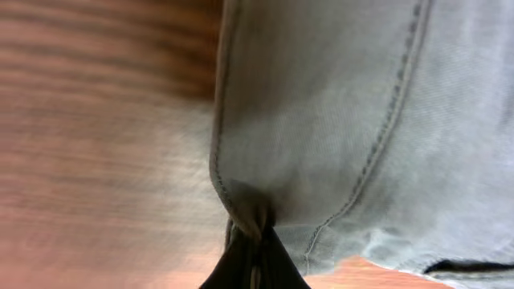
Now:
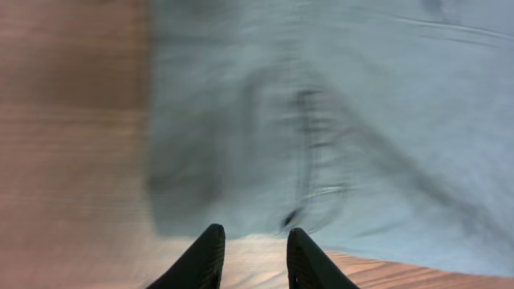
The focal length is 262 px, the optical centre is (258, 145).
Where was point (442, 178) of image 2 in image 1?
out of view
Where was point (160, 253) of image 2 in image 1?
[168, 266]
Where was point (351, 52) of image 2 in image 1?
out of view
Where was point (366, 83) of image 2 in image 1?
out of view
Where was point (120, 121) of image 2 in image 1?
[98, 19]
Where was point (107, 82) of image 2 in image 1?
out of view
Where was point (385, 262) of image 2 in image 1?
out of view
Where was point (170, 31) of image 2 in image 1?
out of view
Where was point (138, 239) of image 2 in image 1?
[134, 244]
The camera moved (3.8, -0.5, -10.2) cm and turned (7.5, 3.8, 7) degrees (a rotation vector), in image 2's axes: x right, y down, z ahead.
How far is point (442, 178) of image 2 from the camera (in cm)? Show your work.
Same point in image 1: out of view, so can't triangulate
Depth by eye ≈ 25.8 cm
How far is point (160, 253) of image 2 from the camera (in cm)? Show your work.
Same point in image 1: (168, 266)
Lens distortion: small
Corrected for the turn = (168, 266) rotated by (-7.5, -3.8, -7) degrees = (160, 327)
Parallax in y = 327 - 253 = 74 px
Pixels from centre = 327 - 145 = 182 px
Depth = (focal length × move down - pixels from centre × move ahead) / parallax = (262 × (-0.5) - 182 × (-10.2)) / 74 = (-131 - (-1856.4)) / 74 = 1725.4 / 74 = 23.3 cm
